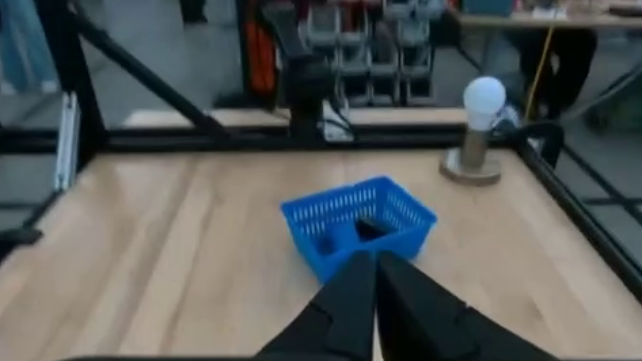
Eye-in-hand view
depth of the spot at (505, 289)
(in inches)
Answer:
roughly 18.7 in
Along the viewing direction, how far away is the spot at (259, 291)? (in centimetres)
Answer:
roughly 48.0 cm
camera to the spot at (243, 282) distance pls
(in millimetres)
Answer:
roughly 490 mm
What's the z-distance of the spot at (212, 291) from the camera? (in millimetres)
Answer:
roughly 481 mm
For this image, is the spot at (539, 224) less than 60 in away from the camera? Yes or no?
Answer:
yes
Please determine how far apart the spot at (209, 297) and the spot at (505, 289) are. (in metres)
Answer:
roughly 0.324 m
